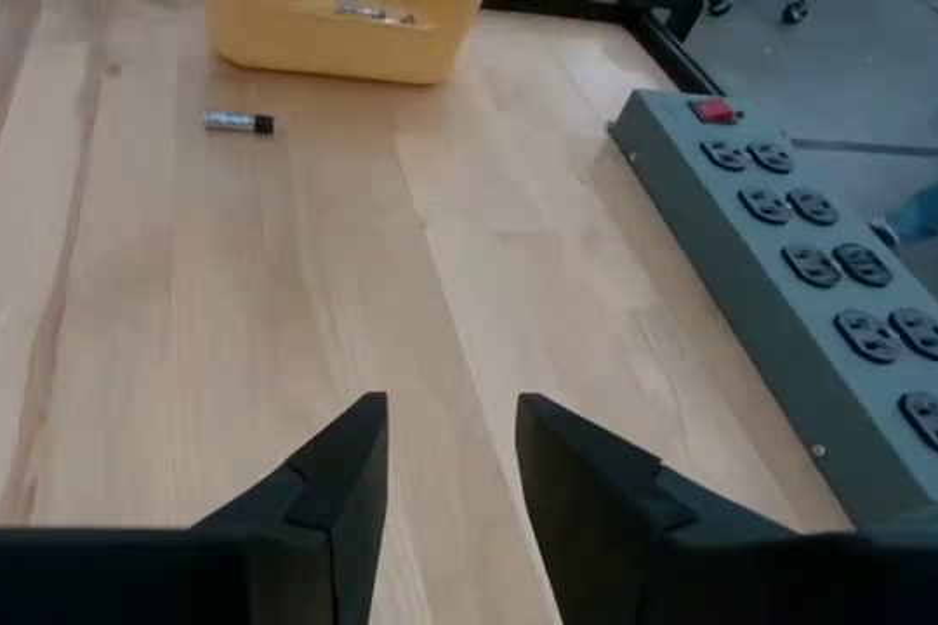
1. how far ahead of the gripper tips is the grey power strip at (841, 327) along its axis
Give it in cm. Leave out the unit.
17.7
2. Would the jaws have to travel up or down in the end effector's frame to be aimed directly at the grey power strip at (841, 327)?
down
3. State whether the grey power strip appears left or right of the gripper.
right
